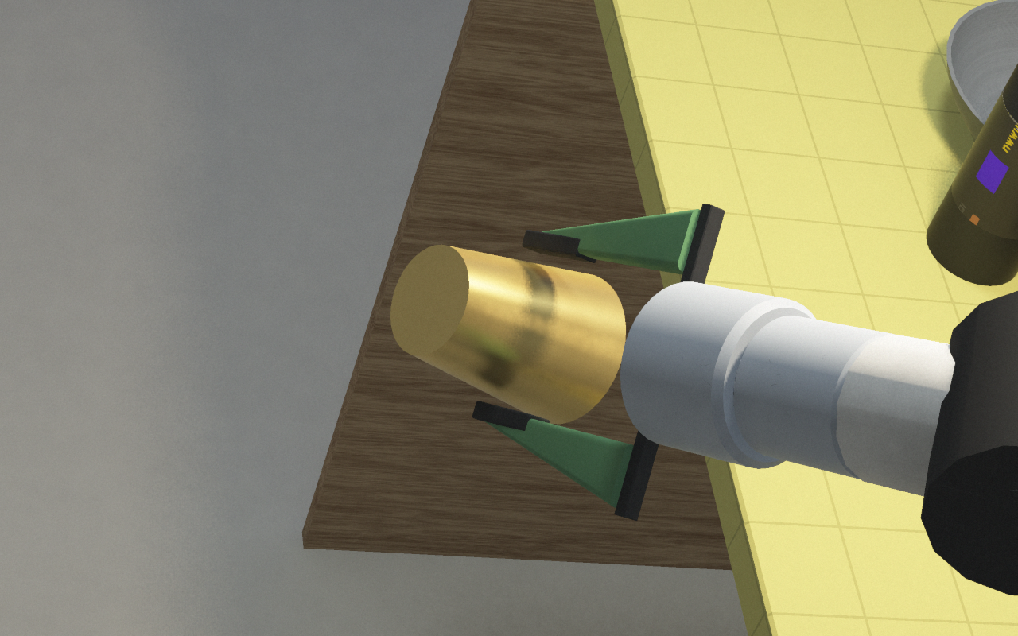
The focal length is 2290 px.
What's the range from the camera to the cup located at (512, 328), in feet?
3 feet
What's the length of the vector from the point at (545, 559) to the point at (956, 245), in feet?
3 feet
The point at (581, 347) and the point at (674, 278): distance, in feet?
1 foot
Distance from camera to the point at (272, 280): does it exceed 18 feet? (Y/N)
N
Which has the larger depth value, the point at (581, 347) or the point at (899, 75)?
The point at (899, 75)
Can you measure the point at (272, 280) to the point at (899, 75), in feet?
4 feet
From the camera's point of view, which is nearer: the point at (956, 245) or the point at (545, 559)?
The point at (956, 245)
